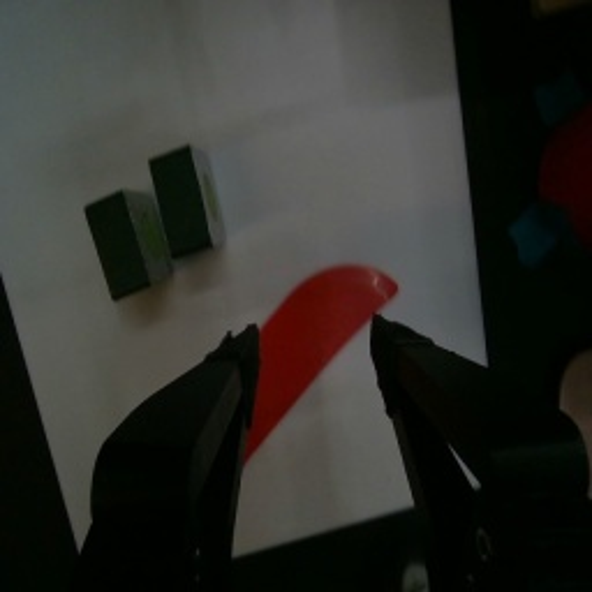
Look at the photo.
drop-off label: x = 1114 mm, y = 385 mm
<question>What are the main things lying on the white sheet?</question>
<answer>Two dark green blocks and a long, flat red object</answer>
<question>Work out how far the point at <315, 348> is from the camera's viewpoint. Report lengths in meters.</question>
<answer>That's 0.217 m.</answer>
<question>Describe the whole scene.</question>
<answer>A black two-fingered gripper reaches over a white sheet on a dark surface. A long, flat red object with a rounded end lies near the fingers, and two dark green blocks stand side by side further up. Blue and red items are partly visible off the sheet on the right.</answer>
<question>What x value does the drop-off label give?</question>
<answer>1114 mm</answer>
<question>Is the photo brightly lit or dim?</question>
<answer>Dim and underexposed</answer>
